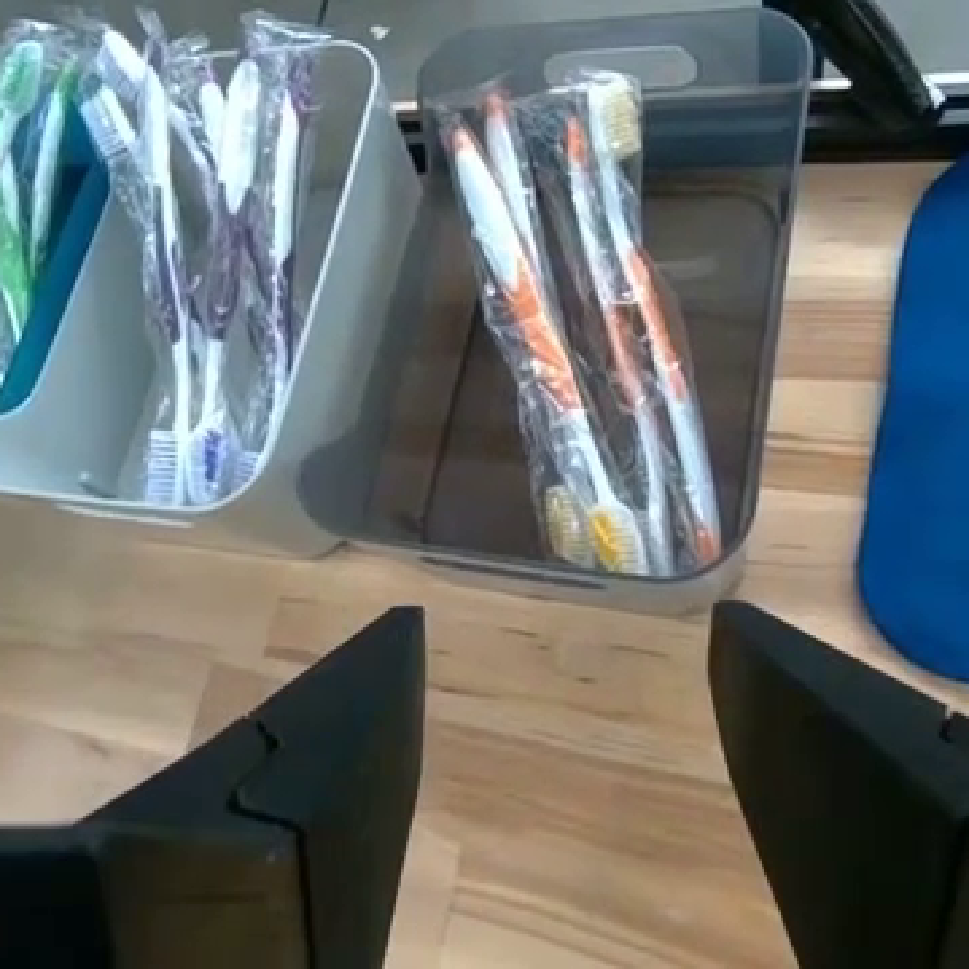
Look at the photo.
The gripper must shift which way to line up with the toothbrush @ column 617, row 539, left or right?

I'd say right.

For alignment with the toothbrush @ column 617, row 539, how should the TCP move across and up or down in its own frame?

Move 2.7 centimetres right and 6.1 centimetres down.

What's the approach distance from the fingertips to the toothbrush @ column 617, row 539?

Around 16.4 centimetres forward.

